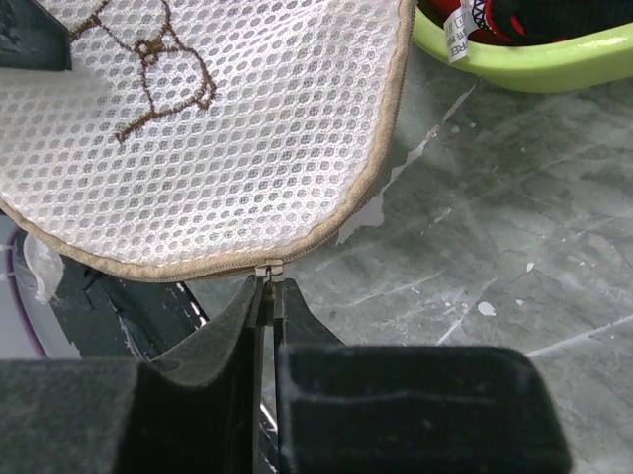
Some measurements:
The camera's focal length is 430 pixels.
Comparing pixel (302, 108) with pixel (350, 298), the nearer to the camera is pixel (302, 108).
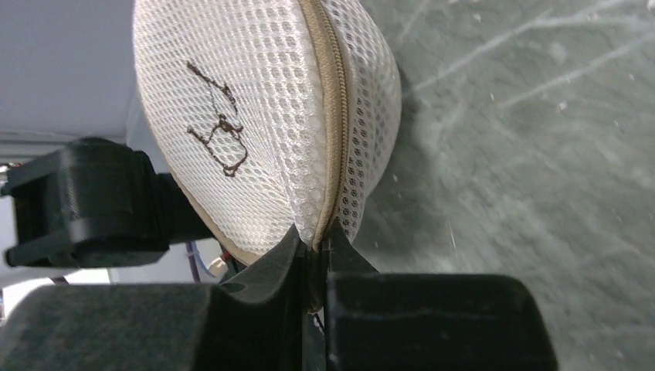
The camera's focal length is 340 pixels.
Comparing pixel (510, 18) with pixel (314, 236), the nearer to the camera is pixel (314, 236).
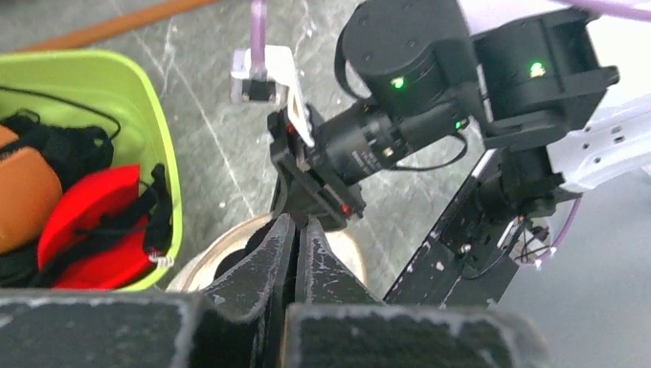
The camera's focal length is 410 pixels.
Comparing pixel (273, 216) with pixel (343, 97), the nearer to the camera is pixel (273, 216).
